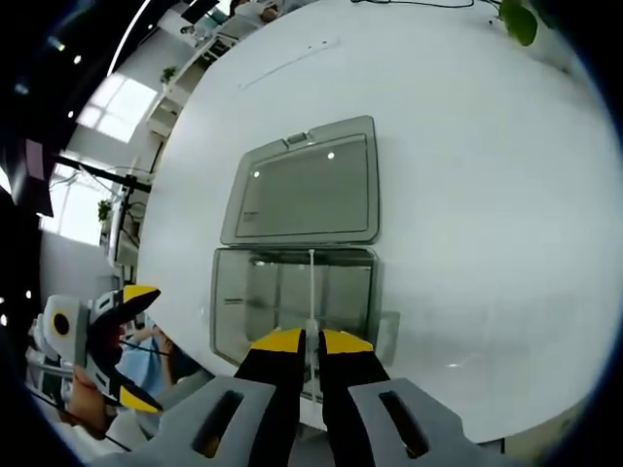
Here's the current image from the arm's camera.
> Camera-to-hinged lid at pixel (307, 185) range?
[a] 334 millimeters [b] 187 millimeters
b
> What distance is there between the open plastic box at pixel (222, 311) and the hinged lid at pixel (307, 185)?
[a] 670 millimeters [b] 415 millimeters [c] 257 millimeters [d] 159 millimeters
d
> Depth of the open plastic box at pixel (222, 311) from the viewer?
[a] 198 millimeters [b] 323 millimeters [c] 526 millimeters
a
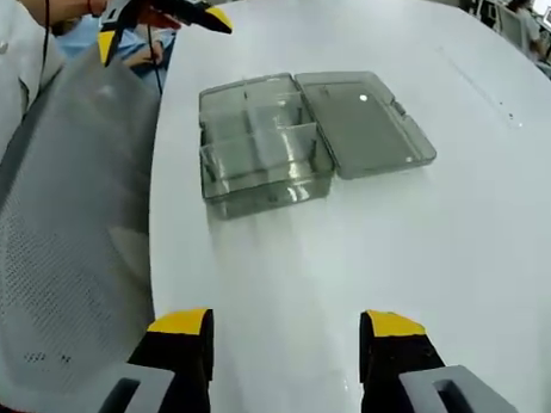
> Camera-to-box at pixel (264, 147) range?
[a] 505 millimeters [b] 243 millimeters
b
> What distance is there between the surface at (166, 227) and the box at pixel (264, 147)?
[a] 64 millimeters [b] 130 millimeters [c] 31 millimeters [d] 266 millimeters
b
> Depth of the surface at (346, 44) from the viewer?
[a] 403 millimeters [b] 1573 millimeters [c] 796 millimeters [d] 3108 millimeters
a
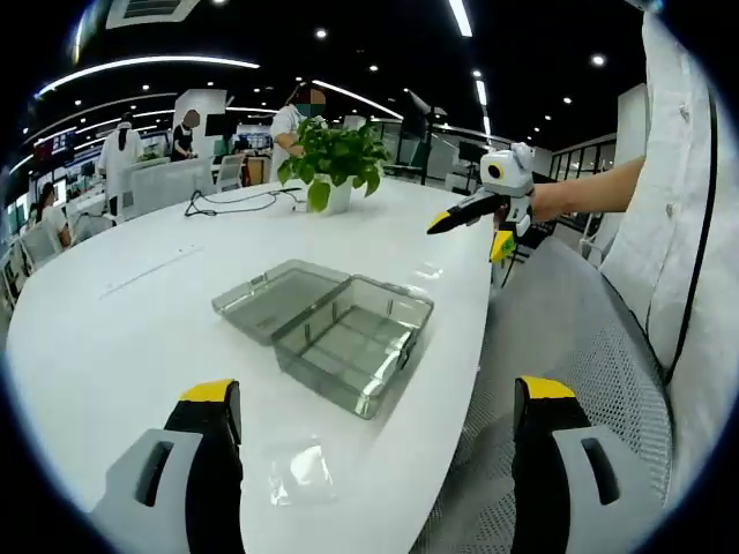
> Camera-to-surface at (473, 249) range?
[a] 1030 millimeters [b] 1680 millimeters [c] 387 millimeters [d] 632 millimeters
d
> What distance is there between the surface at (532, 134) and the surface at (252, 85)?
[a] 12891 millimeters [b] 6370 millimeters [c] 52798 millimeters [d] 26089 millimeters
b
> Depth of the box at pixel (336, 329) from the viewer?
[a] 299 millimeters [b] 490 millimeters
a
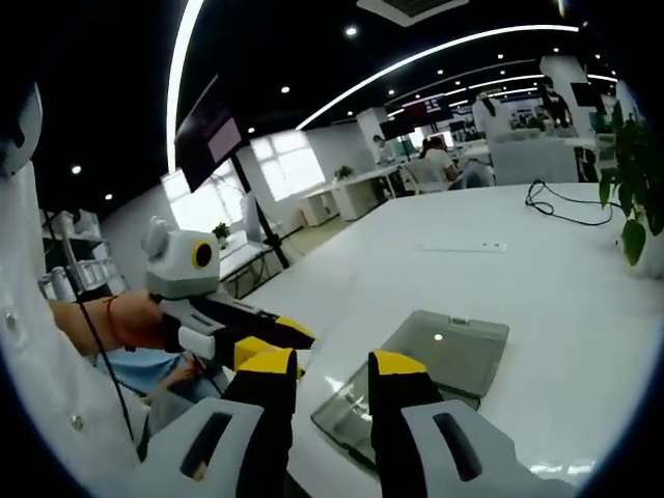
> Camera-to-surface at (166, 371) range?
[a] 676 millimeters [b] 948 millimeters
a
> What distance is there between the box at pixel (446, 348) and the surface at (182, 186)?
[a] 8469 millimeters [b] 5306 millimeters [c] 13520 millimeters
b
> Depth of the surface at (306, 309) from the viewer?
[a] 1061 millimeters [b] 540 millimeters
b
